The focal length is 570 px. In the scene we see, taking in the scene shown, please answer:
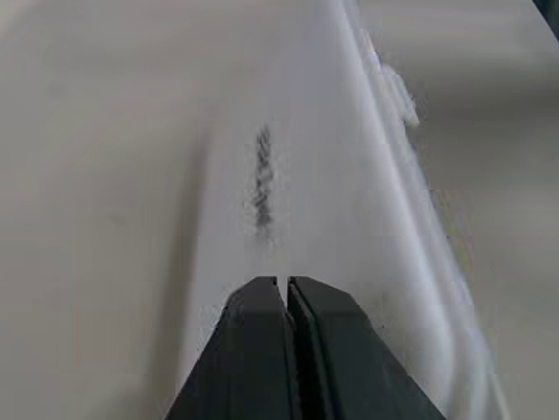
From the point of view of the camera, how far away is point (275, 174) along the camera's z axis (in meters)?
0.166

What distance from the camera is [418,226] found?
10.8cm

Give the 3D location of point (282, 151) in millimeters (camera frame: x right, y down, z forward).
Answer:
(1, -17, 168)

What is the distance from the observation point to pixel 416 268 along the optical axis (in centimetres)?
10.1

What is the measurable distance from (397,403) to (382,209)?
0.177 ft

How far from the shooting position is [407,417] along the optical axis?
65 millimetres

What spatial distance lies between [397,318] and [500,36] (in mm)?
348

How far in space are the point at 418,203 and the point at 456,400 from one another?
4.1cm

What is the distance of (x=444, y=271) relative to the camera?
3.98 inches

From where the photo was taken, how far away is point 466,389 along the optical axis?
0.086m

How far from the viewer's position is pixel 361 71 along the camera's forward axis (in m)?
0.152

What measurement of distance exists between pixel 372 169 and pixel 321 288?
42mm

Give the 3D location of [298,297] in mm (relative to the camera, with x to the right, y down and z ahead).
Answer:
(3, 13, 87)

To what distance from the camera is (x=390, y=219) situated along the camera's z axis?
0.111 metres

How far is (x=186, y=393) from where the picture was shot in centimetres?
6.7

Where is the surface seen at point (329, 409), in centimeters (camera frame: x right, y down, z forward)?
(0.6, 2.3, 6.4)

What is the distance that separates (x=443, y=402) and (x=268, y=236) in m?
0.072
